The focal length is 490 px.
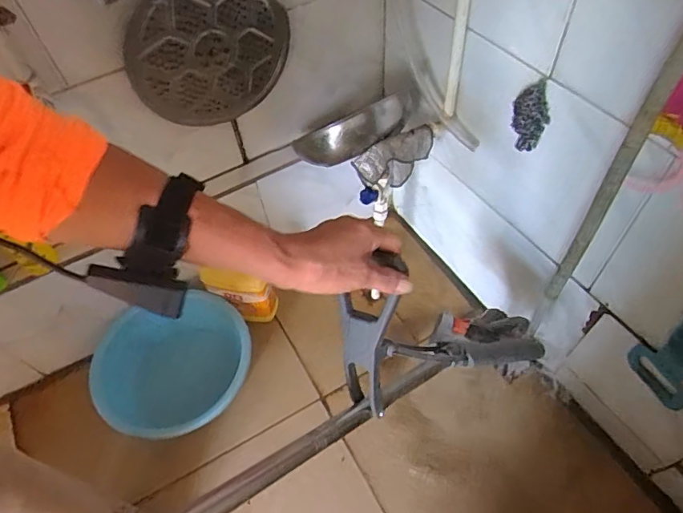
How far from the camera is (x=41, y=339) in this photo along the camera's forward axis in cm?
103.4

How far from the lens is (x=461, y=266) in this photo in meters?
1.164

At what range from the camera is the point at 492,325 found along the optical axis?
780mm

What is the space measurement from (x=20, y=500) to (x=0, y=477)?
3.9 centimetres

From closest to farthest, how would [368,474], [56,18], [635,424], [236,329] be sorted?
1. [56,18]
2. [635,424]
3. [368,474]
4. [236,329]

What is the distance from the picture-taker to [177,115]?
0.842m

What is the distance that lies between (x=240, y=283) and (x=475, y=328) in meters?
0.492

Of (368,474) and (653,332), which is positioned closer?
(653,332)

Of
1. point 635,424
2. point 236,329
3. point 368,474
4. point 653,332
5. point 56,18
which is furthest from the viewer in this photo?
point 236,329

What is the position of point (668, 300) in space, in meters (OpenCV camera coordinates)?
(0.470, 0.064, 0.698)

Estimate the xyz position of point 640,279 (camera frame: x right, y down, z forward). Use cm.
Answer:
(44.5, 3.4, 72.4)

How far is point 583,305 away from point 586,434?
0.869 feet

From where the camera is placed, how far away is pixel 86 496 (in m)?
0.720

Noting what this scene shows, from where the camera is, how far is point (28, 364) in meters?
1.038

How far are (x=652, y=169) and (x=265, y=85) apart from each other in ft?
2.107

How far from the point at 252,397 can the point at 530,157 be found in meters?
0.764

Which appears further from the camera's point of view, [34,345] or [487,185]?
[34,345]

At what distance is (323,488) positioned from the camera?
0.924 meters

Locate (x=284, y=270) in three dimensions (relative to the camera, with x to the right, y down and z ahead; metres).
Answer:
(-0.044, 0.011, 0.376)

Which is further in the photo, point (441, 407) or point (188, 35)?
point (441, 407)

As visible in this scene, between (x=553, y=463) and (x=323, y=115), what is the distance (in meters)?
0.819

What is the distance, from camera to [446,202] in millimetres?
1084

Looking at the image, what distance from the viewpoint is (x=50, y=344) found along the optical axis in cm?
104.2
